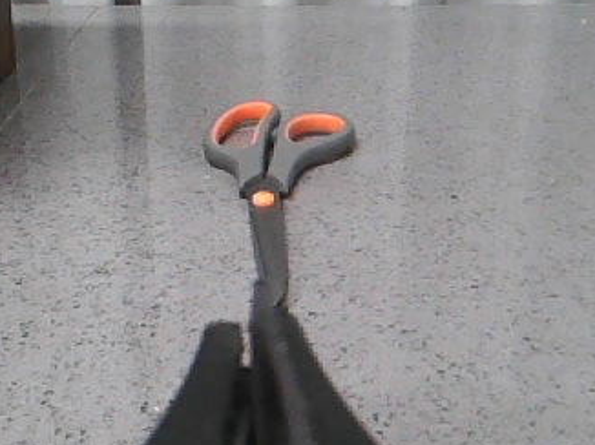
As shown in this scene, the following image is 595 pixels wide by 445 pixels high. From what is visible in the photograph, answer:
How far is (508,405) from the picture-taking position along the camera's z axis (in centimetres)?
28.4

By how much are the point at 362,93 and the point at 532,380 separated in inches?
11.69

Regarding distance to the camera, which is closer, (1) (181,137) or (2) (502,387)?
(2) (502,387)

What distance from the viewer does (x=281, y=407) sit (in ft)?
0.30

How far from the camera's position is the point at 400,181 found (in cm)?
43.6

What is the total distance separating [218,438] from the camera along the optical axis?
0.09 meters

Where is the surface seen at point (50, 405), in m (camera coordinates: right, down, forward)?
(-0.075, 0.055, 0.276)

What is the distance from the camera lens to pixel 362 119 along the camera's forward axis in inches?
20.39

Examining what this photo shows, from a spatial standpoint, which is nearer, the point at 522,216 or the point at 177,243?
the point at 177,243

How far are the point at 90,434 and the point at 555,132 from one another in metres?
0.33

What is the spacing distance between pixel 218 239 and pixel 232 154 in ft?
0.24

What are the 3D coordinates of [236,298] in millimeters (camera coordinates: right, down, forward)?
(-23, 28, 334)

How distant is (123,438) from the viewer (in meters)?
0.26

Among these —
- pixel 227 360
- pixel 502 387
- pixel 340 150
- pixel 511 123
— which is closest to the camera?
pixel 227 360

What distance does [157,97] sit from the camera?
54.3 cm

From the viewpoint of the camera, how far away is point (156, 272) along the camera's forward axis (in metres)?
0.35

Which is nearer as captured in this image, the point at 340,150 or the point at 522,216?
the point at 522,216

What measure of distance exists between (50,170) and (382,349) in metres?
0.21

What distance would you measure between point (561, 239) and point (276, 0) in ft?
1.50

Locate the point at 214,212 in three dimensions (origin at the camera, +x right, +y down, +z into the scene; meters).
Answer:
(-0.037, -0.004, 0.399)

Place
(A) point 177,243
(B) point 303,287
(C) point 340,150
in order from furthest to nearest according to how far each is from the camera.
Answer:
(C) point 340,150, (A) point 177,243, (B) point 303,287

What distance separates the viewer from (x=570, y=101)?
0.56 metres

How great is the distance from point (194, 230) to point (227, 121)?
0.389 ft
